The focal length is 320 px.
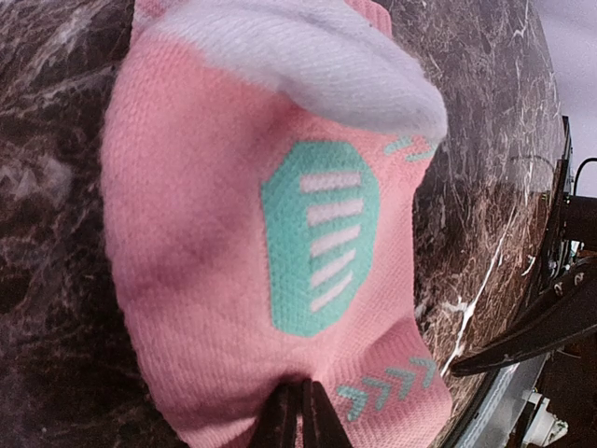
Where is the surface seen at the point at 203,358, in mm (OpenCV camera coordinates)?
(-18, 28, 62)

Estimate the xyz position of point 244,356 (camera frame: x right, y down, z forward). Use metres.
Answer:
(-0.010, 0.029, 0.068)

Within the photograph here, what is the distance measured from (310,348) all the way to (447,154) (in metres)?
0.11

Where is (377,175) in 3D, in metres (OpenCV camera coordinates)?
(0.024, -0.014, 0.087)

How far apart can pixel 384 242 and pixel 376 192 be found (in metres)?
0.02

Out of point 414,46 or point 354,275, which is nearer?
point 354,275

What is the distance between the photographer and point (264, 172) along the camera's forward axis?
6.3cm

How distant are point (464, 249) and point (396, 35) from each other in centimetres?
11.6

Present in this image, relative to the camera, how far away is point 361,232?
86 millimetres

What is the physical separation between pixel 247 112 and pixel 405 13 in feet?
0.34

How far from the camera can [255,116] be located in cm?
6.1

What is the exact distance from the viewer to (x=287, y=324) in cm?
7.3

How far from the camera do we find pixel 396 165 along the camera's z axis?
0.302 feet

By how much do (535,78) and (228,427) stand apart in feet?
1.26

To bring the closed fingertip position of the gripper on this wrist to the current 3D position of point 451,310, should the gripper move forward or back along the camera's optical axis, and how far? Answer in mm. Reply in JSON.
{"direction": "forward", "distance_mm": 69}

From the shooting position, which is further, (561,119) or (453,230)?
(561,119)

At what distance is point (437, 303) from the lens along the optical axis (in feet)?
0.49

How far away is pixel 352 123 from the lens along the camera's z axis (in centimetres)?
7.5

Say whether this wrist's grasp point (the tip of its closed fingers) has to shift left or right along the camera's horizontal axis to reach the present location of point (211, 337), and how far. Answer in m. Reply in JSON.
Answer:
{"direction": "left", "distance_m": 0.019}

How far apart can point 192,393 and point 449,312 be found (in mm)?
147

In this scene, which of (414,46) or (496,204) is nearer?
(414,46)

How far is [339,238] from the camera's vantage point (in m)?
0.08

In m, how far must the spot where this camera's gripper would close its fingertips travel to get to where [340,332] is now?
0.03

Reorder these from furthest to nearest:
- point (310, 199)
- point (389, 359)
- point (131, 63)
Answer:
point (389, 359) > point (310, 199) > point (131, 63)

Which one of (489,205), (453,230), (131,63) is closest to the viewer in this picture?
(131,63)

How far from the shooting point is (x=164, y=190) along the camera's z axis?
52mm

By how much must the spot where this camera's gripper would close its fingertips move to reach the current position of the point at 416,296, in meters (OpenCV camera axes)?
(0.055, -0.022, 0.043)
